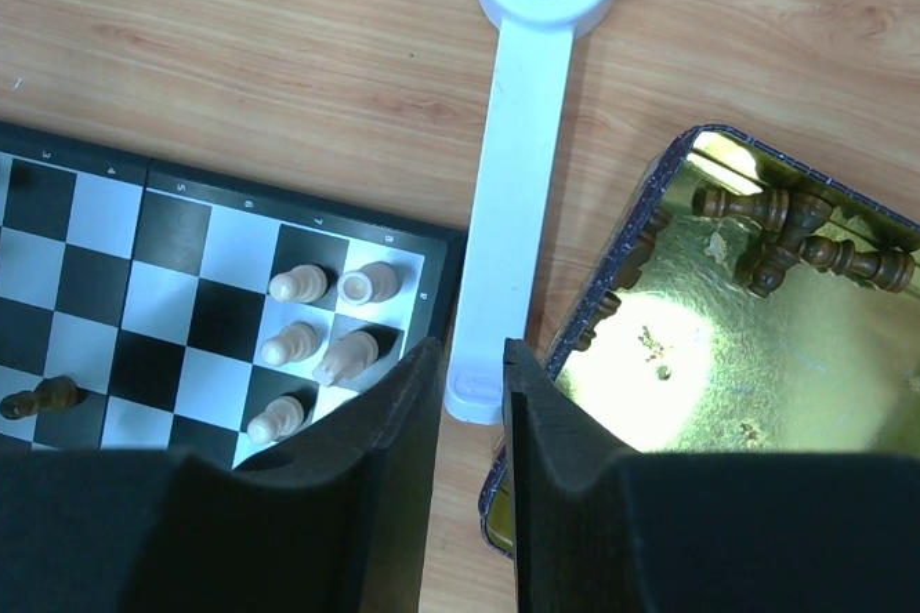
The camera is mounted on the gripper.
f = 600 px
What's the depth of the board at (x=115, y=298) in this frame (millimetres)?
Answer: roughly 263 mm
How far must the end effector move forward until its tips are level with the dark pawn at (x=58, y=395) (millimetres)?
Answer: roughly 46 mm
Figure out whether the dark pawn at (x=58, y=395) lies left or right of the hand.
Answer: left
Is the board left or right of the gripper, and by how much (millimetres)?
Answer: 163 mm left
